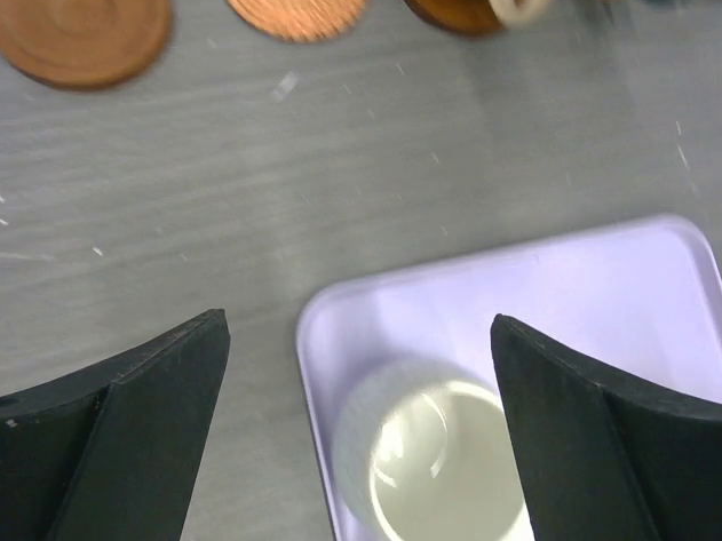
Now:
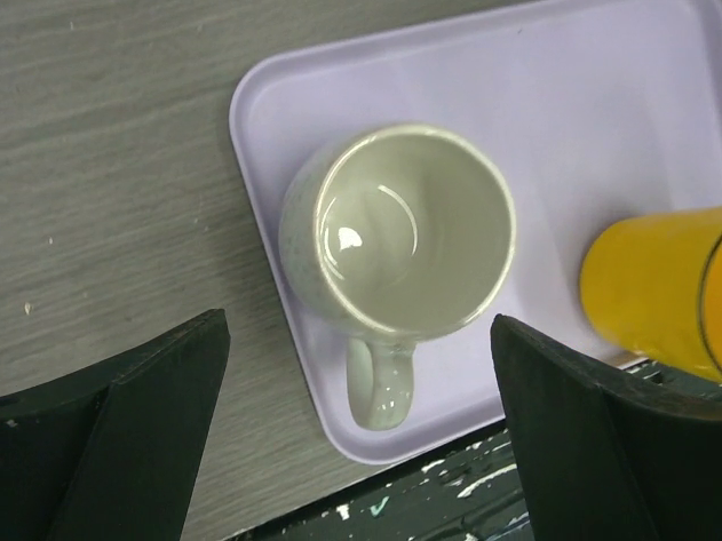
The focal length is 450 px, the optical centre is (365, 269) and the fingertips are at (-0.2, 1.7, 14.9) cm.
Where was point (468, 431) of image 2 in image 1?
out of view
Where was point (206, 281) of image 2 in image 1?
[262, 468]
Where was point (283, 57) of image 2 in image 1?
[343, 284]
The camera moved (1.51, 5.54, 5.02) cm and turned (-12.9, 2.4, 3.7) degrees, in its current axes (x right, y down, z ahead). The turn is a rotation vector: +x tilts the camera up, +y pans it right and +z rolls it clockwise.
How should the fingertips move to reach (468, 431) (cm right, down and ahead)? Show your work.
Match in image 1: out of view, so can't triangulate
Depth by eye ≈ 25.9 cm
Right of the camera = (x - centre x) × depth / focal length = (468 - 365) × 25.9 / 450 = 5.9 cm
Down from the camera = (y - centre y) × depth / focal length = (431 - 269) × 25.9 / 450 = 9.3 cm
From the fingertips = (right, down, depth) - fingertips = (5.9, 9.3, 25.9) - (-0.2, 1.7, 14.9) = (6.1, 7.6, 11.0) cm
Would closing now pinch that exact spot? no
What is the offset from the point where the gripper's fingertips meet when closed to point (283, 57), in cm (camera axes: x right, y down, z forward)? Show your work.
Match in image 1: (343, 284)
Lens distortion: small
Without the rotation = (343, 284) rotated by (12.9, -2.4, -3.7) degrees = (321, 184)
Shift in y = 184 - 57 = 127 px
Pixels from centre = 184 - 269 = -85 px
Depth = (focal length × move down - pixels from centre × move ahead) / shift = (450 × 5.54 - (-85) × 5.02) / 127 = (2493 - (-426.7)) / 127 = 2919.7 / 127 = 23.0 cm
Right of the camera = (x - centre x) × depth / focal length = (283 - 365) × 23.0 / 450 = -4.2 cm
Down from the camera = (y - centre y) × depth / focal length = (57 - 269) × 23.0 / 450 = -10.8 cm
From the fingertips = (right, down, depth) - fingertips = (-4.2, -10.8, 23.0) - (-0.2, 1.7, 14.9) = (-4.0, -12.5, 8.1) cm
Would closing now pinch that exact spot? no
